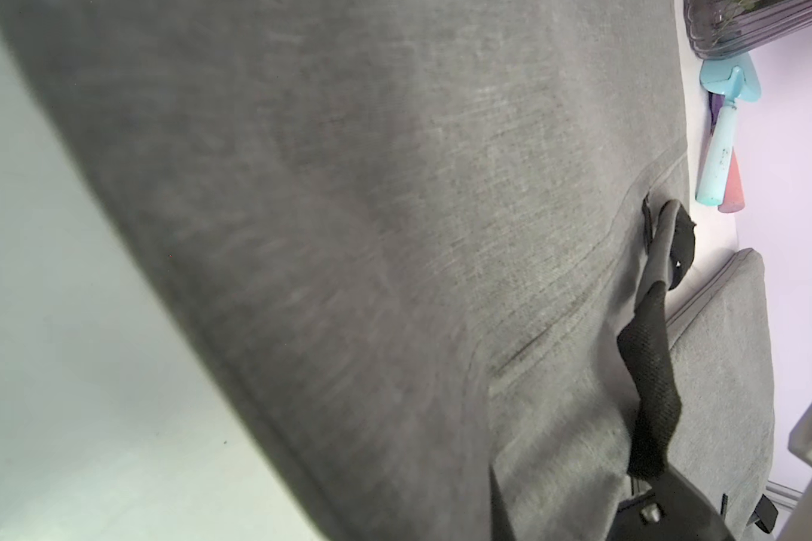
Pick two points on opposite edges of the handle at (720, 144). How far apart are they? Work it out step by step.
Physical span ≈ 12.0 cm
Endpoints: (708, 205), (730, 99)
Span in pixels = sqrt((730 - 708)^2 + (205 - 99)^2) = 108 px
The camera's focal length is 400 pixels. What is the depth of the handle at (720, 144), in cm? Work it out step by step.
Depth = focal length * physical span / span in pixels = 400 * 12.0 / 108 = 44.4 cm
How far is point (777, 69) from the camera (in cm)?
49.7
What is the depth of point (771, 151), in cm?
54.4
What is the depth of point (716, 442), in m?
0.40
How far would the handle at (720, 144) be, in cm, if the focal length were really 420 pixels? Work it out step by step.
Depth = focal length * physical span / span in pixels = 420 * 12.0 / 108 = 46.7 cm
